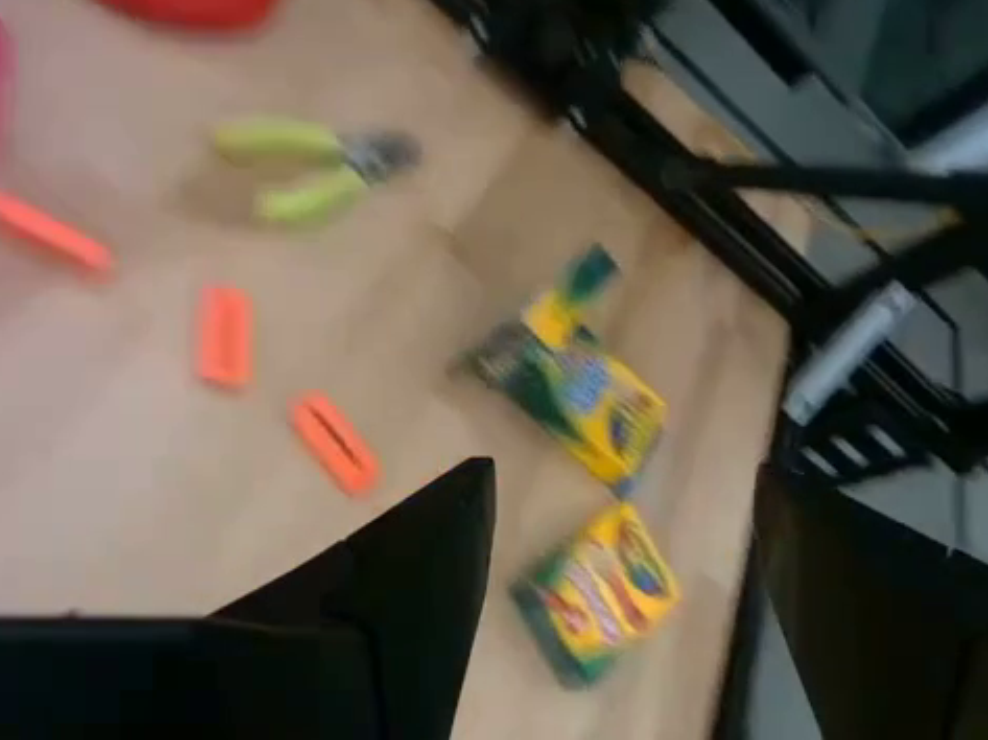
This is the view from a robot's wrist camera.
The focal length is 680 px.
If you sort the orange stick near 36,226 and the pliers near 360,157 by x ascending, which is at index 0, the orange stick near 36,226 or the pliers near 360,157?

the orange stick

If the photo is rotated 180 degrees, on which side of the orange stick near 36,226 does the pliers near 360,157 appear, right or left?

left

